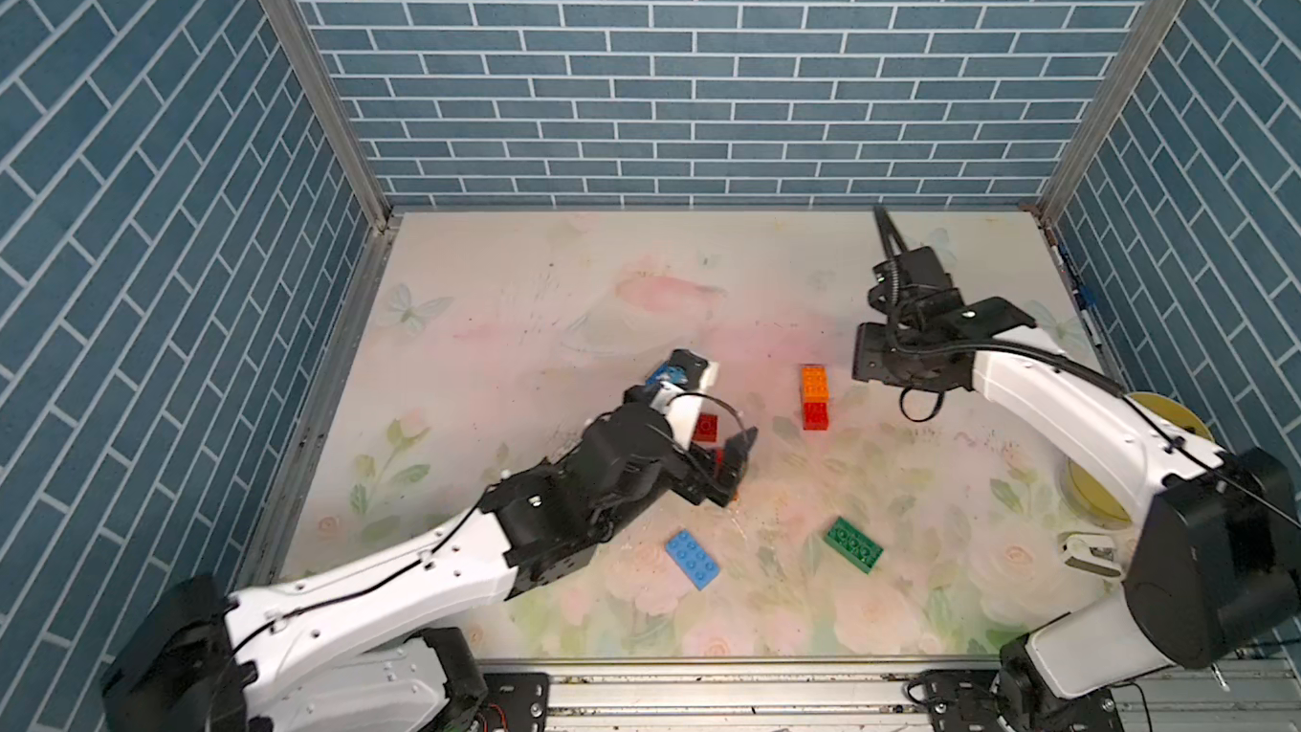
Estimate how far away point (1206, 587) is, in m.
0.44
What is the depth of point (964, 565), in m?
0.86
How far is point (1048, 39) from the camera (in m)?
1.03
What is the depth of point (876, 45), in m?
1.02
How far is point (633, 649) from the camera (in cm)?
79.5
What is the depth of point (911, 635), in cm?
80.4
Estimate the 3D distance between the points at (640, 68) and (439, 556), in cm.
75.3
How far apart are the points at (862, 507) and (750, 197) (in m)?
0.57
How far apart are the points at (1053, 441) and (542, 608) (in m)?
0.59
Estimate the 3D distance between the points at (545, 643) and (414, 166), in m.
0.79
